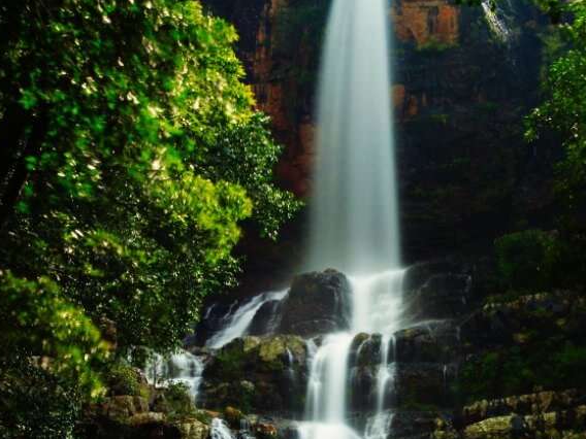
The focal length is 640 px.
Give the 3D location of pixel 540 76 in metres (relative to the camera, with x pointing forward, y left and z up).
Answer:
(41.09, -15.75, 9.10)

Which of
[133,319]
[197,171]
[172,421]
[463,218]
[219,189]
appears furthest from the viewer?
[463,218]

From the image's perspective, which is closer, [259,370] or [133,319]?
[133,319]

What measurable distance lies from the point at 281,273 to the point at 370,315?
34.5 ft

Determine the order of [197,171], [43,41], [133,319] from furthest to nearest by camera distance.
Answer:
[197,171], [133,319], [43,41]

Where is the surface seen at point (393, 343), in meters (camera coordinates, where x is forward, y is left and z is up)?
(26.68, -4.18, -5.16)

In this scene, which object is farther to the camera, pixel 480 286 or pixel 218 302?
pixel 218 302

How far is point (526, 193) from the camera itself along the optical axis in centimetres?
3940

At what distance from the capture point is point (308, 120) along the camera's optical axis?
44.1 meters

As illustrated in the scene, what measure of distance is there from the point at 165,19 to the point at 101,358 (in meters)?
2.79

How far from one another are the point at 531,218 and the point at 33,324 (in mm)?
37946

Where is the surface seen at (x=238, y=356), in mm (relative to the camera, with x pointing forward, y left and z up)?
(27101, 2290, -5780)

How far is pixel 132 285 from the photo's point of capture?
8.39 meters

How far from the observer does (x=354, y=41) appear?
45.6 metres

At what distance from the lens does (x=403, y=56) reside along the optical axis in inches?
1708

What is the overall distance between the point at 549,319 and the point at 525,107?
20288 millimetres

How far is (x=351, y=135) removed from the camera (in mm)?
44811

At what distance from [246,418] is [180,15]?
16.8 metres

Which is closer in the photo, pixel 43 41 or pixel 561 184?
pixel 43 41

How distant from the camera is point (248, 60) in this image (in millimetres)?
45039

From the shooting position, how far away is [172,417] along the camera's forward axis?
18.3 meters

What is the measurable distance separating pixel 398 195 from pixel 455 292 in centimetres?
1134

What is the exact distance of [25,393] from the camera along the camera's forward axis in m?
10.5
